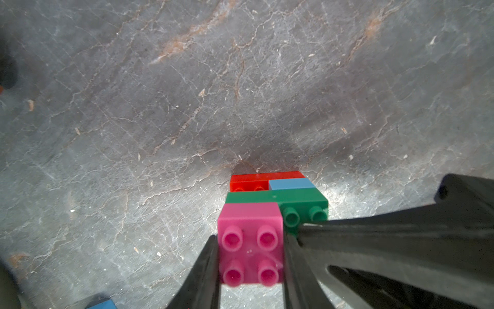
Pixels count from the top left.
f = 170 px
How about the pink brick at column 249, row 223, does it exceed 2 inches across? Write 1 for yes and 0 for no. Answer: 0
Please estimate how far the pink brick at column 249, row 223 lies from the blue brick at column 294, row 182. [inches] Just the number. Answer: 2.3
